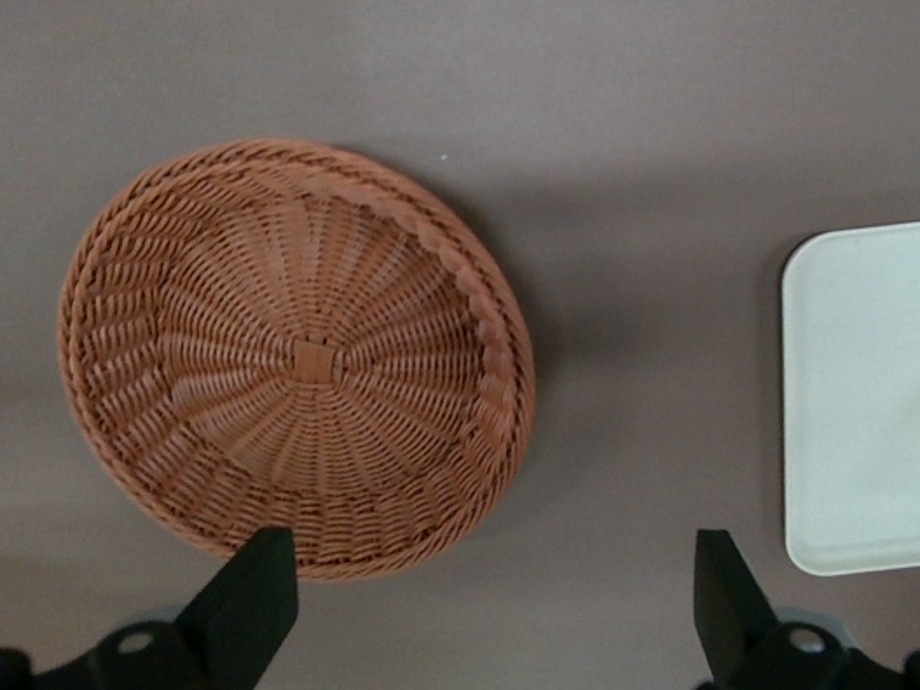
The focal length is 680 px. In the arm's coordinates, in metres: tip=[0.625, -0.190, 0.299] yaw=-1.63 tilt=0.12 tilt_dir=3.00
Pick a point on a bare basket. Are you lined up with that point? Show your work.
Bare basket: pixel (302, 357)
Going straight down, the gripper lands at: (534, 275)
Error right in the picture ≈ -0.154 m
Error up in the picture ≈ -0.050 m
Picture right, in the arm's axes = (cos(yaw), sin(yaw)) = (cos(-1.63), sin(-1.63)) = (-0.059, -0.998)
Picture up, in the arm's axes = (-sin(yaw), cos(yaw)) = (0.998, -0.059)
Move = error right * picture right + error up * picture up = -0.154 * (-0.059, -0.998) + (-0.050) * (0.998, -0.059) = (-0.041, 0.157) m
New position = tip + move = (0.625, -0.190) + (-0.041, 0.157) = (0.584, -0.033) m
Length of the move = sqrt((-0.041)^2 + 0.157^2) = 0.162 m
Lined up (within 0.02 m)? 0.162 >= 0.02, so no
